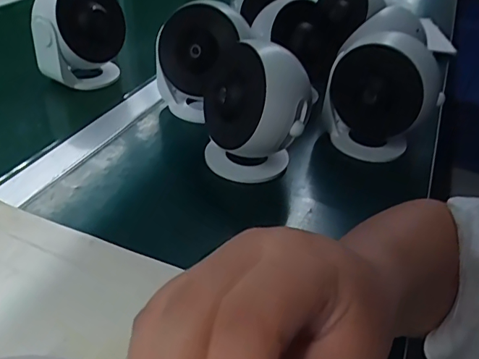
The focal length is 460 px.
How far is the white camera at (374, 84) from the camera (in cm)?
55.9
